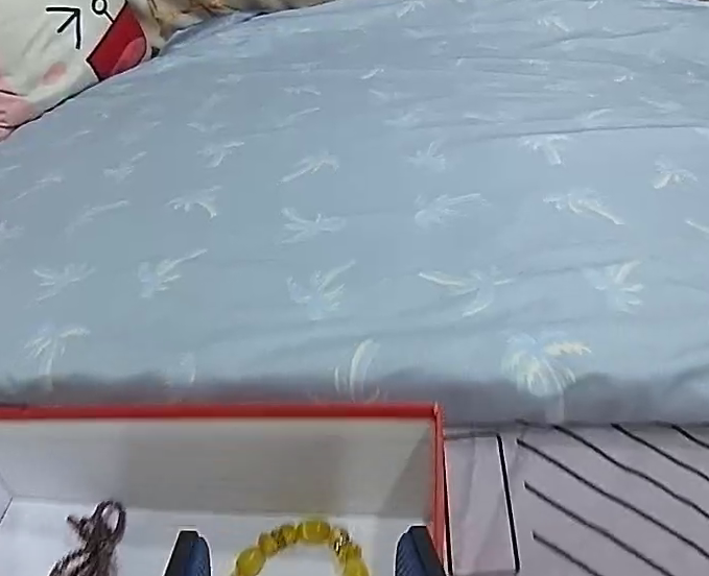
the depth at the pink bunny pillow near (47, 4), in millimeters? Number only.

763

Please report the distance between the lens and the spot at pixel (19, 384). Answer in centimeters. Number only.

32.5

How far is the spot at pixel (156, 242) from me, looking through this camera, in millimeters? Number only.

420

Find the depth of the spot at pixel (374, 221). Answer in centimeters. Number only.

40.3

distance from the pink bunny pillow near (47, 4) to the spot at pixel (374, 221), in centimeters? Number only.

66.3

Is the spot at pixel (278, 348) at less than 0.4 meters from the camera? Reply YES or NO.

YES.

